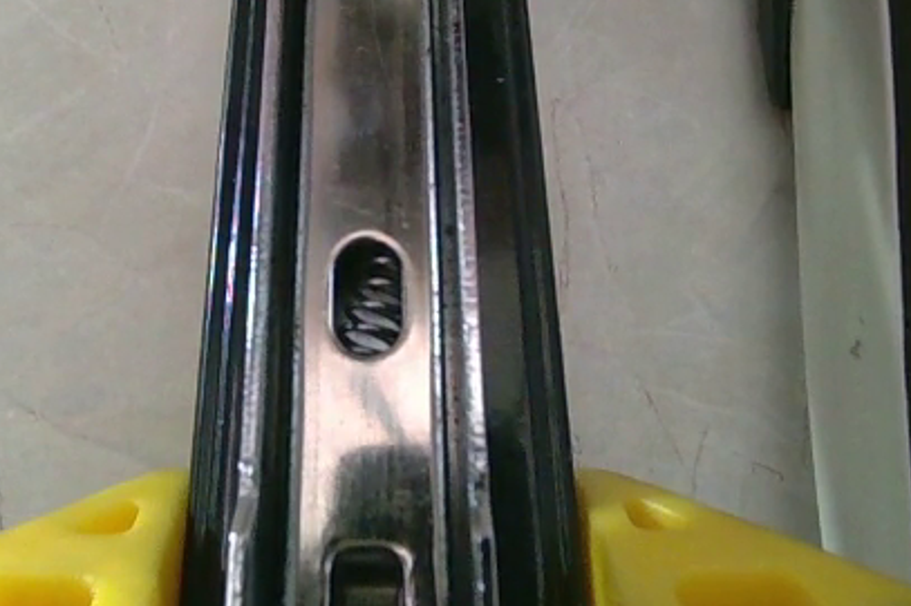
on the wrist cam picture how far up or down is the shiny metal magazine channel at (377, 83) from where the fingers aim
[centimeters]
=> 4.6 up
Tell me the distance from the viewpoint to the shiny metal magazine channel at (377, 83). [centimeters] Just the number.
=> 8.2
